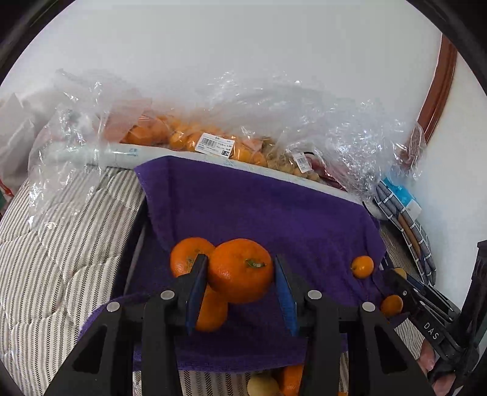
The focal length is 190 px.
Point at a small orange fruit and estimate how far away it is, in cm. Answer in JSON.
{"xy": [185, 252], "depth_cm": 13.4}
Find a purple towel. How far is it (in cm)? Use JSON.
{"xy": [320, 231], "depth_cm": 23.8}
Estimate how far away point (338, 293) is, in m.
0.18
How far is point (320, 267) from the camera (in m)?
0.20
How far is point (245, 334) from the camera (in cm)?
12.7
